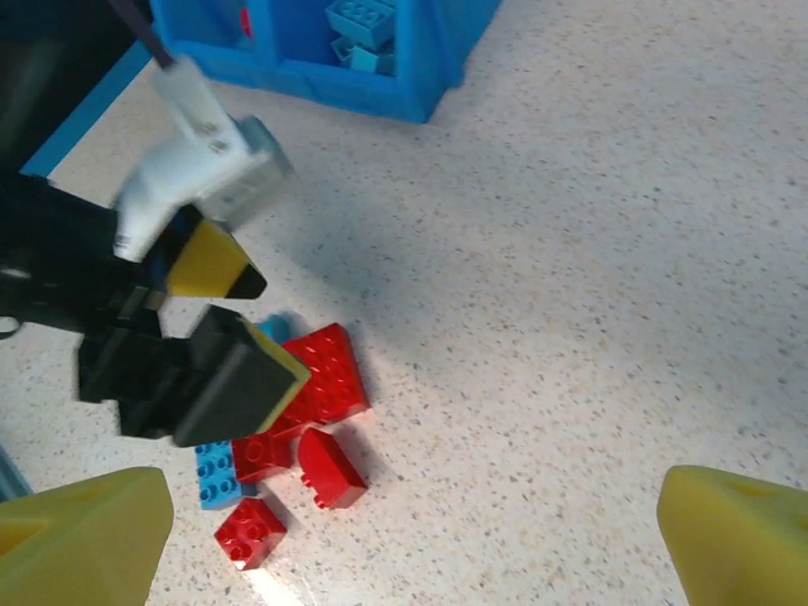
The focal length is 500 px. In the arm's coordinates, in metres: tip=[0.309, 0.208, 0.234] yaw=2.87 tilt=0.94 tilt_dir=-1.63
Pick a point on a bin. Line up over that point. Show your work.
Bin: pixel (366, 86)
Spot straight below the gripper: (520, 527)
Error right in the image: about -0.081 m
Error up in the image: about 0.318 m
Image right, in the arm's axes = (cos(yaw), sin(yaw)) = (cos(2.87), sin(2.87)) = (-0.963, 0.268)
Image up, in the arm's axes = (-sin(yaw), cos(yaw)) = (-0.268, -0.963)
Move = error right * image right + error up * image up = -0.081 * (-0.963, 0.268) + 0.318 * (-0.268, -0.963) = (-0.007, -0.328) m
New position = tip + move = (0.309, 0.208) + (-0.007, -0.328) = (0.302, -0.120) m
Length of the move = sqrt((-0.007)^2 + (-0.328)^2) = 0.328 m
Lined up already (within 0.02 m)? 0.328 >= 0.02, so no
